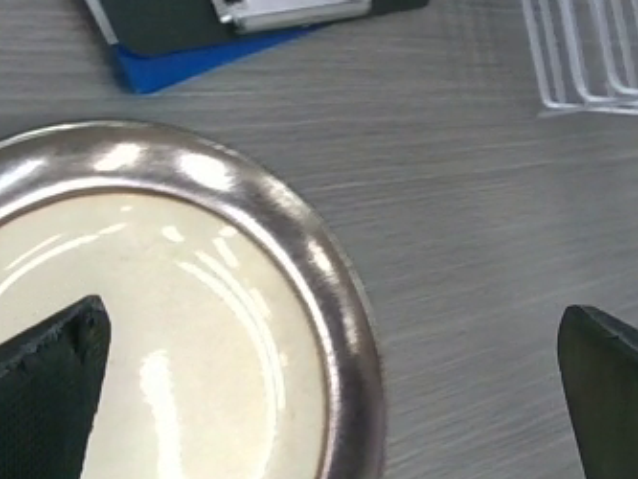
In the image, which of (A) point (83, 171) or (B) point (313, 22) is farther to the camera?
(B) point (313, 22)

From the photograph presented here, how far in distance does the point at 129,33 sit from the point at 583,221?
1.061ft

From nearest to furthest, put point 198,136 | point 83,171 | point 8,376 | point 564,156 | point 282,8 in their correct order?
point 8,376 < point 83,171 < point 198,136 < point 282,8 < point 564,156

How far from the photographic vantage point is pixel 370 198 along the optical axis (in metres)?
0.401

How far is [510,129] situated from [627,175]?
12.5 cm

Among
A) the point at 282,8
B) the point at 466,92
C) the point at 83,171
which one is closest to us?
the point at 83,171

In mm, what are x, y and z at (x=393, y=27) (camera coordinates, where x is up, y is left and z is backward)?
(124, -44, -434)

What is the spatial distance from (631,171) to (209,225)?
358mm

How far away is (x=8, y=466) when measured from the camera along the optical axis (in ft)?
0.350

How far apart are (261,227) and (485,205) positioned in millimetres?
173

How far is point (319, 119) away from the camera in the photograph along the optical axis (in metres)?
0.392

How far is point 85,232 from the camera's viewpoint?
29.8cm

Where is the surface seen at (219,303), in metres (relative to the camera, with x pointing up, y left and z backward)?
(-0.028, 0.043, -0.330)

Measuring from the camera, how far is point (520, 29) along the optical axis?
0.501m

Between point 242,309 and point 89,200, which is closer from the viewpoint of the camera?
point 89,200

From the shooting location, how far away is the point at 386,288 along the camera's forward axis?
1.297 feet

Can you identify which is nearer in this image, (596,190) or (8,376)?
(8,376)

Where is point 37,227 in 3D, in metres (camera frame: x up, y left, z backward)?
(0.005, 0.105, -0.285)

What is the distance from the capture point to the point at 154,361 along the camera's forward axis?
310mm

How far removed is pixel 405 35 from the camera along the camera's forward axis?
438 millimetres

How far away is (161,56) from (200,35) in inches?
0.89

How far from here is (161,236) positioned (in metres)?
0.316

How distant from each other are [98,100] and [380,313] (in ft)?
0.564
